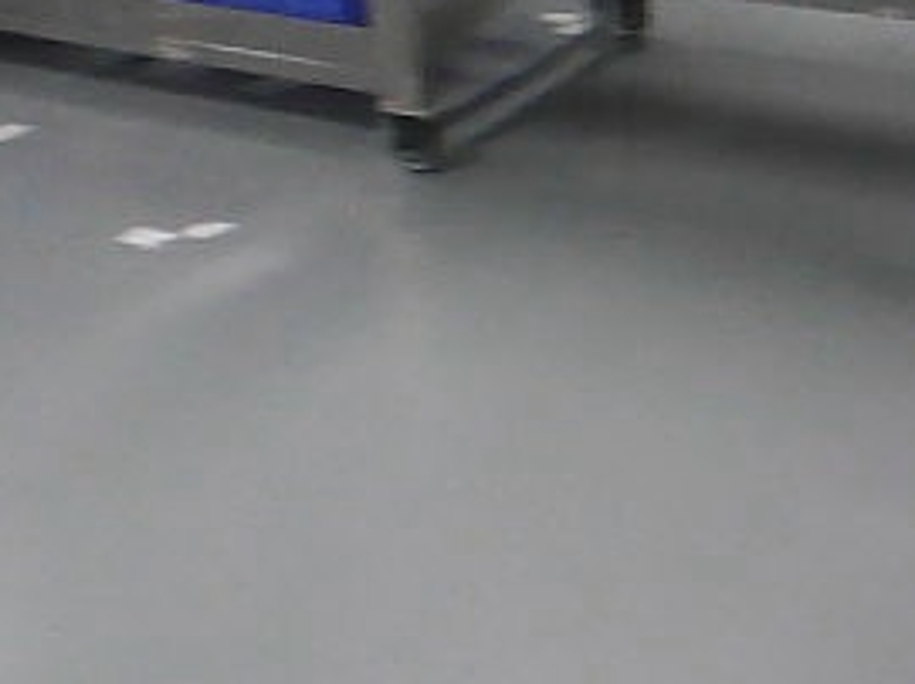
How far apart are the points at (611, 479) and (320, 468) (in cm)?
31.2
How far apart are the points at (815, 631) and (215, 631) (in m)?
0.551
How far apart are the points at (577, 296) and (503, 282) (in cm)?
11.2
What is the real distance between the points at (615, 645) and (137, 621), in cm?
44.7
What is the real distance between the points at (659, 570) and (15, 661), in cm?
59.3
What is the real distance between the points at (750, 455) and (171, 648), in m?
0.633
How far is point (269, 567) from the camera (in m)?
1.631
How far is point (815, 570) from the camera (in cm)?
161.5
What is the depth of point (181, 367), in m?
1.945
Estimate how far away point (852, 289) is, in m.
2.105
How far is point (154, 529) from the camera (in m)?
1.695
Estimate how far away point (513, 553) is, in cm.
166.2
